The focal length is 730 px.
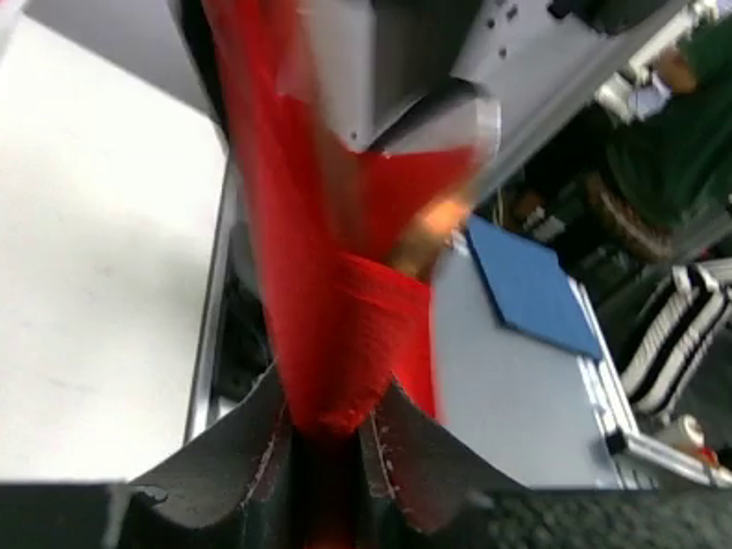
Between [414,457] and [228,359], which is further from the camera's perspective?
[228,359]

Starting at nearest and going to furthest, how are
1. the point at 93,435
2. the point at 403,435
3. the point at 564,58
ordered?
the point at 403,435, the point at 93,435, the point at 564,58

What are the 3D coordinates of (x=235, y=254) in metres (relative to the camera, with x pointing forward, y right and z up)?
(0.641, -0.116, 0.018)

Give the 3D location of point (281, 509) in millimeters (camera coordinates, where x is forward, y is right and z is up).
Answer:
(68, -8, -22)

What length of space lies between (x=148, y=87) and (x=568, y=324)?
24.24 inches

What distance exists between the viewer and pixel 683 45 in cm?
193.0

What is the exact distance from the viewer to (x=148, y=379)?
509 millimetres

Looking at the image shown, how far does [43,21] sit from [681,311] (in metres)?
2.643

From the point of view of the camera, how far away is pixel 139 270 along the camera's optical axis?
56.9 cm

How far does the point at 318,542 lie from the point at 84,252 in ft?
1.582

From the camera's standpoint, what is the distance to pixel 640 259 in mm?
2164

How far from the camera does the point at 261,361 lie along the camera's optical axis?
57.9 cm

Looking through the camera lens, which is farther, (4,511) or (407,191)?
(407,191)

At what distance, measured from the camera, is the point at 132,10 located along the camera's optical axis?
2.408 feet

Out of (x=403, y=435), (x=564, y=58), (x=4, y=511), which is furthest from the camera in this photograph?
(x=564, y=58)

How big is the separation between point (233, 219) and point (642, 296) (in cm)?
249.0

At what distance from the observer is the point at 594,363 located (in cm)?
98.2

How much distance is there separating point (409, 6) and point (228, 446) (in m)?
0.087

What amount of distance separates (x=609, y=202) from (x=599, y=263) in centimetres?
30.6

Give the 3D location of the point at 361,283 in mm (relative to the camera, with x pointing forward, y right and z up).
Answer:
(102, -1, -1)

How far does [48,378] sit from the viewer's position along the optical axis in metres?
0.459

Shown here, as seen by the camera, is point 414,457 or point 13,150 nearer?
point 414,457

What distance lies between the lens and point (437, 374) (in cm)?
73.5
